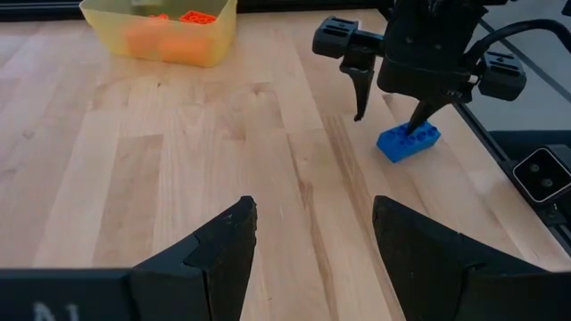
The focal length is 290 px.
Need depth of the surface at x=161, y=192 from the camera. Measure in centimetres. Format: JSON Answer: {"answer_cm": 28.2}
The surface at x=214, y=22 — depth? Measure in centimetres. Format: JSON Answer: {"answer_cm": 36.1}
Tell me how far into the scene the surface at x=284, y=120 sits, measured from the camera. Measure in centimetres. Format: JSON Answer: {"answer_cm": 35.1}
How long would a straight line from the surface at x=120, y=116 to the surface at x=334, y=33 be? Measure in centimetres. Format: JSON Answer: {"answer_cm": 26.2}
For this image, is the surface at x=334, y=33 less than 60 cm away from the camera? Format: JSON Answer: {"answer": true}
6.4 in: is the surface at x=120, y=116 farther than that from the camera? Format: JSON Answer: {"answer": true}
